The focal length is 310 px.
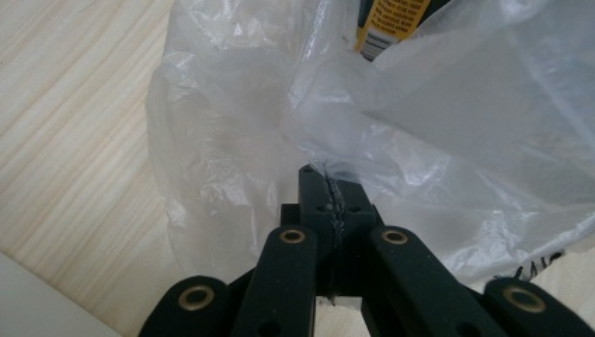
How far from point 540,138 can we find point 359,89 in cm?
10.1

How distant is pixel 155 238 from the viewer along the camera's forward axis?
0.154 meters

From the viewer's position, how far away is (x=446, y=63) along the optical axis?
166mm

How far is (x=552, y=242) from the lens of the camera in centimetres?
13.7

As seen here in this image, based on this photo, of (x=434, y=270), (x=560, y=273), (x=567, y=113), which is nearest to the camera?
(x=434, y=270)

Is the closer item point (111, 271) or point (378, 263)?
point (378, 263)

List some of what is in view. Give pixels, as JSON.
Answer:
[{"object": "film", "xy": [337, 141]}]

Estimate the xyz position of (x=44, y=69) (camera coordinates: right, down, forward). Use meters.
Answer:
(-0.152, -0.059, 0.181)

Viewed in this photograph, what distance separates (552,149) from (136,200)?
0.220 metres

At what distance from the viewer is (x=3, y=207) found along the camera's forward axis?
0.159 metres

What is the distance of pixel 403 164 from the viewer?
0.144m

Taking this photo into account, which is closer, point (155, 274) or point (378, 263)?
point (378, 263)

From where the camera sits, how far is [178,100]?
17.1 centimetres

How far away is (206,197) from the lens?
0.506ft

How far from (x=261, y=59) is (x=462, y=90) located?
0.113m

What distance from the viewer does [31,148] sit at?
167 millimetres

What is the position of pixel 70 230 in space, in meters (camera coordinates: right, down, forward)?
(-0.116, 0.032, 0.155)

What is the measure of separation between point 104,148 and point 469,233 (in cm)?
19.1
